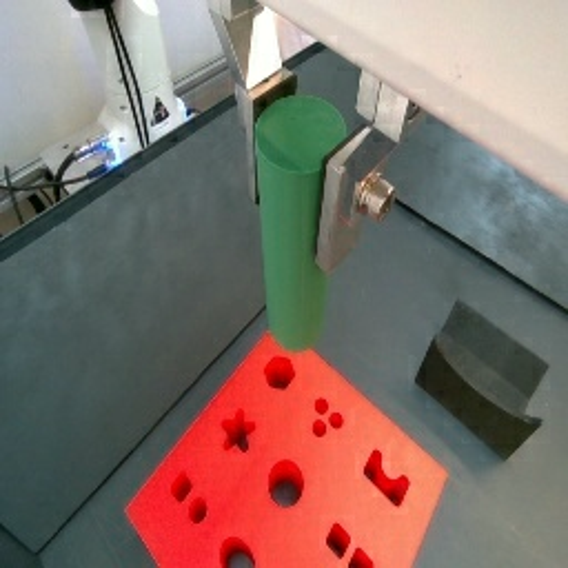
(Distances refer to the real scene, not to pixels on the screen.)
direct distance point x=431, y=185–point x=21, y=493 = 65.3cm.
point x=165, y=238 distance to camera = 43.8cm.
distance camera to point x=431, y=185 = 60.2cm.
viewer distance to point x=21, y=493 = 34.8cm.
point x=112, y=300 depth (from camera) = 40.4cm.
